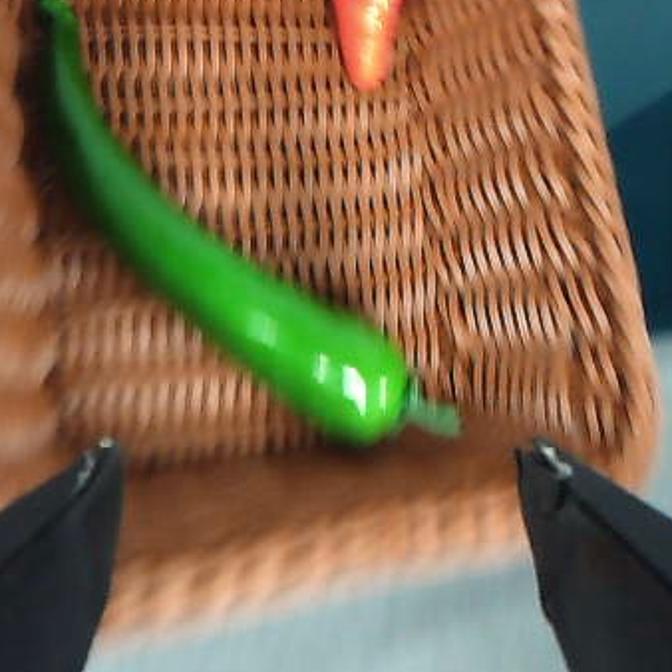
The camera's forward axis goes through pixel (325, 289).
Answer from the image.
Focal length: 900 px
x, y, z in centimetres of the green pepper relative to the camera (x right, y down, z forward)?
[0.3, 2.2, 25.3]

